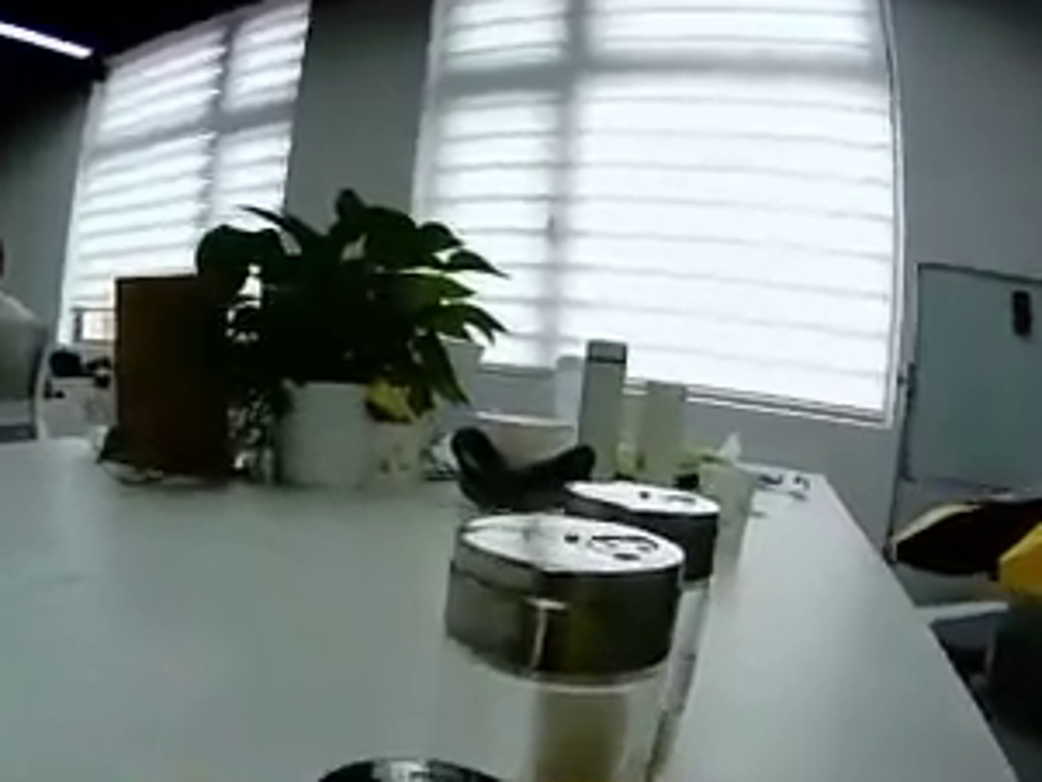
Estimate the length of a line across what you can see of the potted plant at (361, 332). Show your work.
Real span ≈ 30.5 cm
Edge pixels: (226, 366), (474, 304)
Span in the image = sqrt((474 - 226)^2 + (366 - 304)^2) = 256 px
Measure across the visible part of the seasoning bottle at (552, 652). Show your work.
Real span ≈ 4.6 cm
Edge pixels: (448, 633), (663, 673)
Span in the image = sqrt((663 - 448)^2 + (673 - 633)^2) = 219 px
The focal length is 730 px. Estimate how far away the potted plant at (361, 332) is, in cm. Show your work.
Distance from the camera = focal length * real span / span in the image = 730 * 30.5 / 256 = 87.0 cm
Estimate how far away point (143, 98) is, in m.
3.437
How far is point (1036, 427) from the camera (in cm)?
141.2
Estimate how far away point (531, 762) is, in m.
0.143
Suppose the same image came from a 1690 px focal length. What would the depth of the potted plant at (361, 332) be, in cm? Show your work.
Distance from the camera = focal length * real span / span in the image = 1690 * 30.5 / 256 = 201.3 cm
